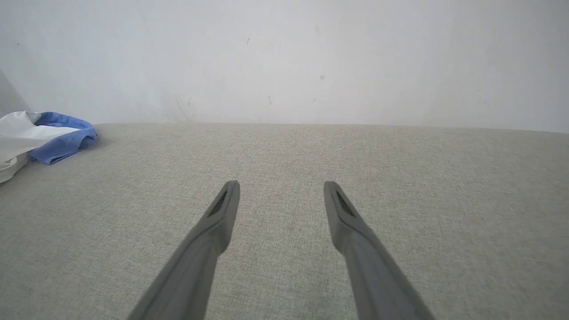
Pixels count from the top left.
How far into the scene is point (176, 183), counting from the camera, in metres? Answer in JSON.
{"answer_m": 0.24}
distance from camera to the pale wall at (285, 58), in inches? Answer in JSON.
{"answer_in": 18}
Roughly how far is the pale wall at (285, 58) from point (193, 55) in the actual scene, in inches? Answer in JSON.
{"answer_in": 9}
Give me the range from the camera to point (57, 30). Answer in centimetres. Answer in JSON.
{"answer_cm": 56}
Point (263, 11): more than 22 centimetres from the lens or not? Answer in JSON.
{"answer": true}
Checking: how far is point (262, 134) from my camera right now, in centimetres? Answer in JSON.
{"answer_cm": 34}
